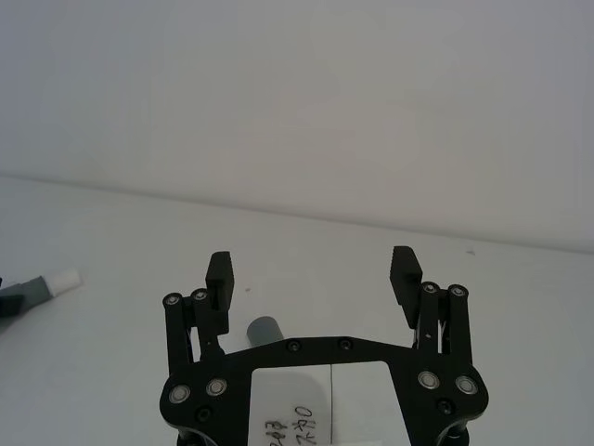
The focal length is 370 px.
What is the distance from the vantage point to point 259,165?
1.526 feet

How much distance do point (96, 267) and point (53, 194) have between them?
193mm

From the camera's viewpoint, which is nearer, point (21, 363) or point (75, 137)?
point (21, 363)

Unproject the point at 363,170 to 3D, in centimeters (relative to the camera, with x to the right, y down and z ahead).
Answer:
(7.8, -6.3, 44.2)

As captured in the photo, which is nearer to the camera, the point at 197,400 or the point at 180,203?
the point at 197,400

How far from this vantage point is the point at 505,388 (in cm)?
29.6

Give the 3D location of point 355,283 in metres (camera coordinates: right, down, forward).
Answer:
(0.062, 0.066, 0.394)

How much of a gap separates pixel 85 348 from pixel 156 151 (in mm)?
265

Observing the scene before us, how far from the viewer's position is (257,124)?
0.43 meters

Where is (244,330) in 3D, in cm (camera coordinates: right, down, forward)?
(-5.0, 9.9, 33.7)

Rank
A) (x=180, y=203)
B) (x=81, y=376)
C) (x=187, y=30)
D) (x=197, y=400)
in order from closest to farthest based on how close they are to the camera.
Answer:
(x=197, y=400) → (x=81, y=376) → (x=187, y=30) → (x=180, y=203)

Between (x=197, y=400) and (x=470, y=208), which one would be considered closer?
(x=197, y=400)

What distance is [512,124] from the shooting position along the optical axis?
1.248 feet

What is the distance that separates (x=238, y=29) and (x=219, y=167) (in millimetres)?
168

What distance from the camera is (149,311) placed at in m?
0.35

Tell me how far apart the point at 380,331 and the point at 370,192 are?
180mm

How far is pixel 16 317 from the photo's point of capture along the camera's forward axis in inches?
13.12

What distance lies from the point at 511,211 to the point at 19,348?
1.712 ft

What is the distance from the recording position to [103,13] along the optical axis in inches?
15.63

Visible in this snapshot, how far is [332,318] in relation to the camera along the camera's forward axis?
0.35 meters

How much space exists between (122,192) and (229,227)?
18.4cm

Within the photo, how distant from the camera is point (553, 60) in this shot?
346mm

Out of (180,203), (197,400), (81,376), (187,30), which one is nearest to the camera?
(197,400)
